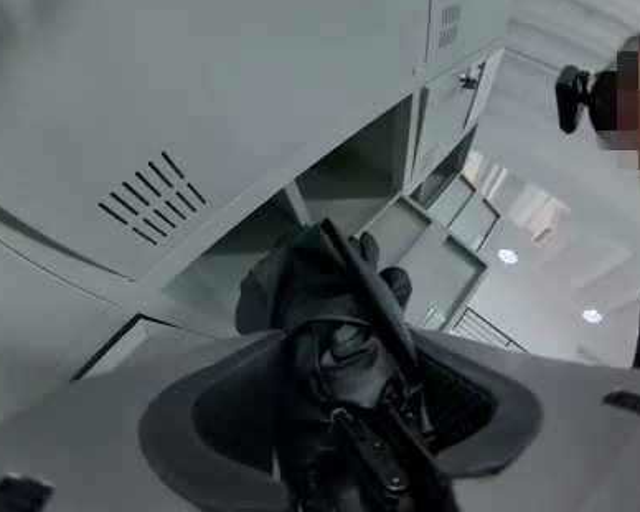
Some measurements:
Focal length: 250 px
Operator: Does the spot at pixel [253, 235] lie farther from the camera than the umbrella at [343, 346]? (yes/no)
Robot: yes
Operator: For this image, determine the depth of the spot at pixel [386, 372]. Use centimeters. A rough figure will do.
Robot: 10 cm
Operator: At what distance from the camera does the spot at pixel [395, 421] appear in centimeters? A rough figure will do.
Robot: 9 cm
